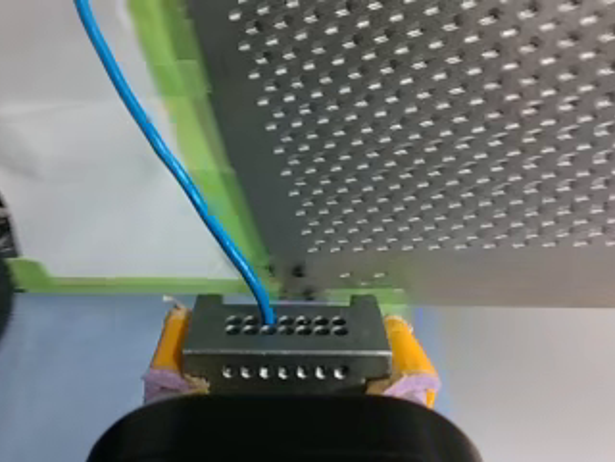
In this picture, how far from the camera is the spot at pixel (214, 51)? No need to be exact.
about 0.39 m
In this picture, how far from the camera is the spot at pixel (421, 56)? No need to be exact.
about 0.36 m
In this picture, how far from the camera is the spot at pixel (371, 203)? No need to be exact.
about 0.44 m
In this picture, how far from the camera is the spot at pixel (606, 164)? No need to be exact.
about 0.37 m
